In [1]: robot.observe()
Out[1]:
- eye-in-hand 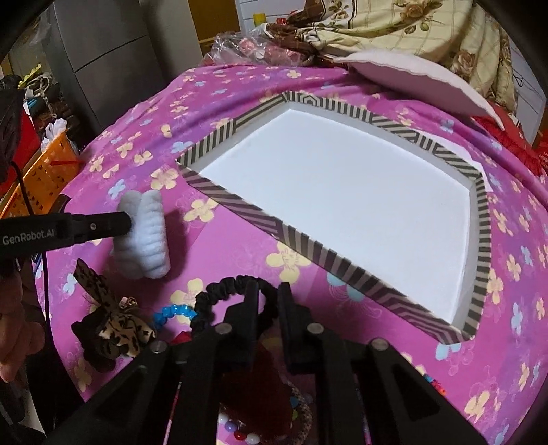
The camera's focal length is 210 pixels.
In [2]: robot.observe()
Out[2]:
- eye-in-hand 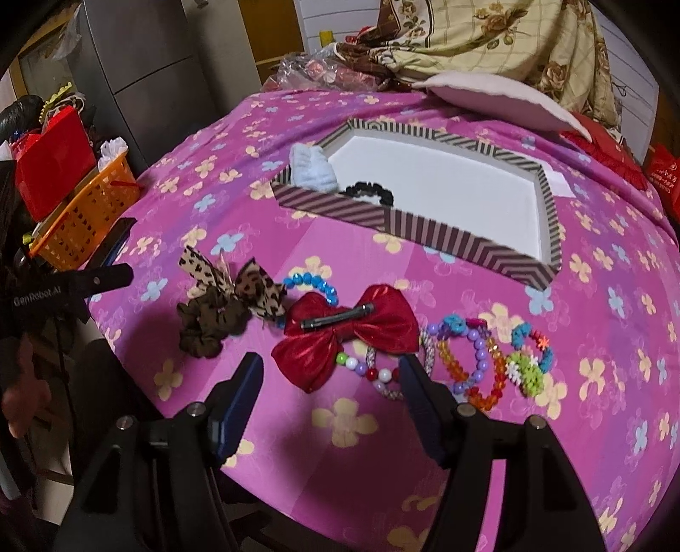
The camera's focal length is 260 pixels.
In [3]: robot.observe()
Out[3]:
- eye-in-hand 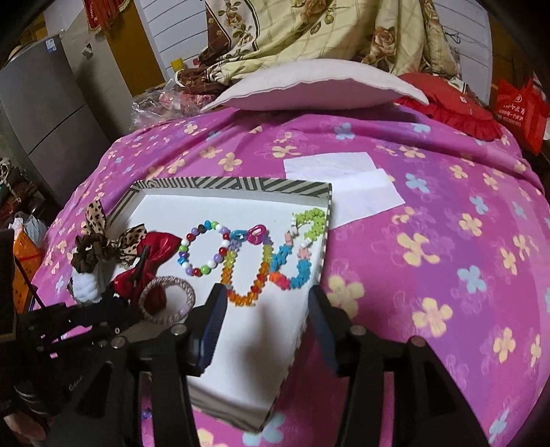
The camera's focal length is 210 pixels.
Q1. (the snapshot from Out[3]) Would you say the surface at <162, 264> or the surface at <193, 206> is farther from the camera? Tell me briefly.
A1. the surface at <193, 206>

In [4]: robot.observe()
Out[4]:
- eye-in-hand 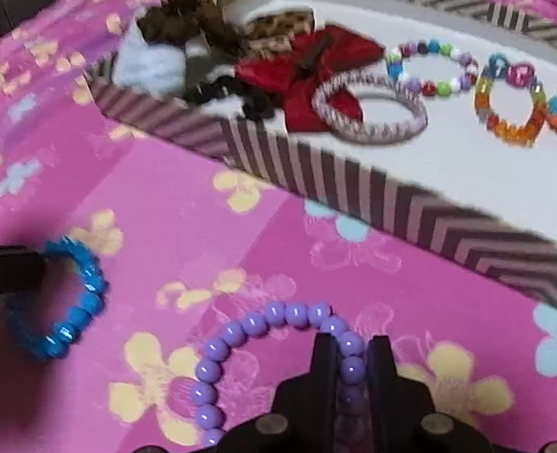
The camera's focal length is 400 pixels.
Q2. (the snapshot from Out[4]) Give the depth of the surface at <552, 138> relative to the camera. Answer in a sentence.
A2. It's 19.2 centimetres away.

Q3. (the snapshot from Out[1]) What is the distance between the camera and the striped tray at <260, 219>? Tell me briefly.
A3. Around 17.0 centimetres.

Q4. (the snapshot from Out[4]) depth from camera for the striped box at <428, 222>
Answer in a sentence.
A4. Its depth is about 14.5 centimetres.

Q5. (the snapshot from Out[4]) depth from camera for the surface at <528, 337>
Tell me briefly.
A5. Roughly 12.9 centimetres from the viewpoint.

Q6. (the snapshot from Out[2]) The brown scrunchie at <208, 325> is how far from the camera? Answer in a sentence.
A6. Its depth is about 20.6 centimetres.

